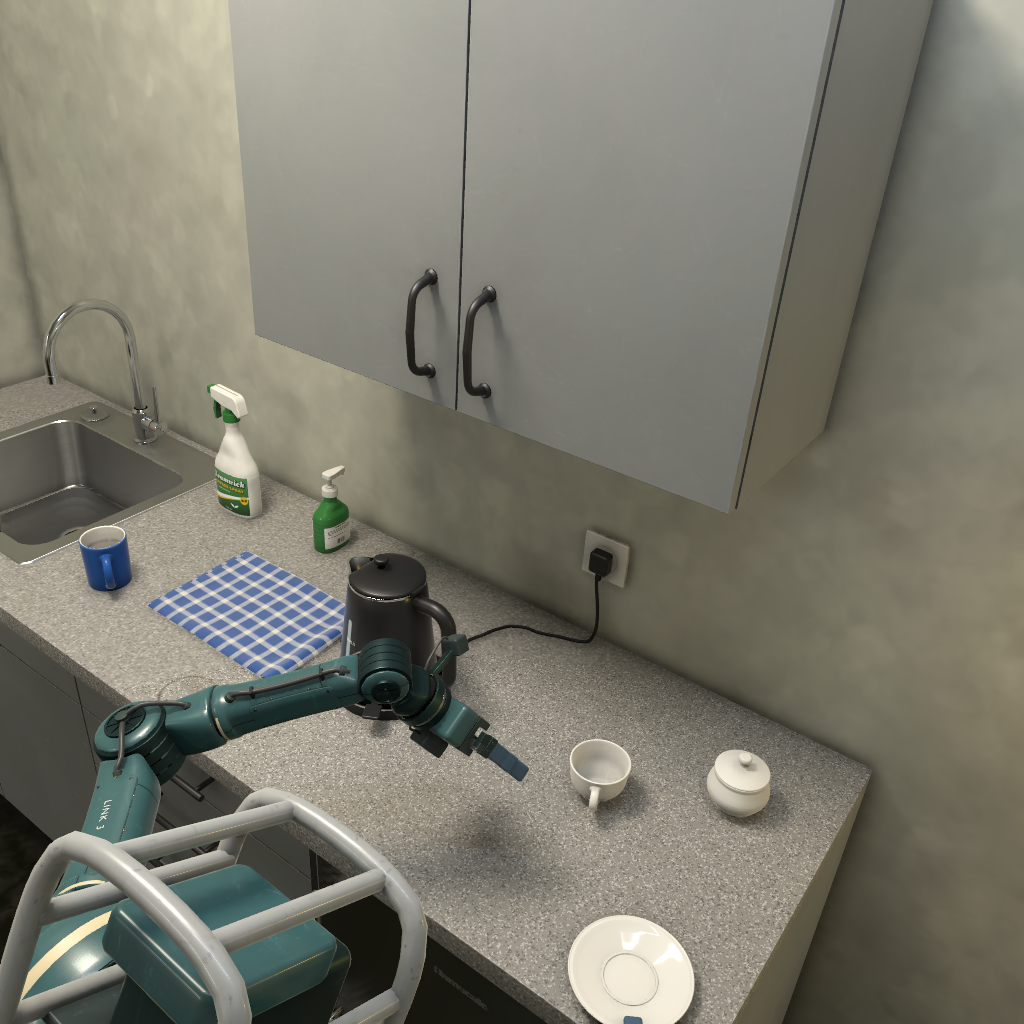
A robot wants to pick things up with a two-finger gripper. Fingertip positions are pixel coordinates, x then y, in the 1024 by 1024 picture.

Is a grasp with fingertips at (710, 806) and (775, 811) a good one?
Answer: No

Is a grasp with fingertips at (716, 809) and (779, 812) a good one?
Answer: No

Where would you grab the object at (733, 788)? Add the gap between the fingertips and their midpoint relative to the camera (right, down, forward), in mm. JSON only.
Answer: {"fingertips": [[709, 764], [773, 784]], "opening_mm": 90, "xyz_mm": [324, 372, 1347]}

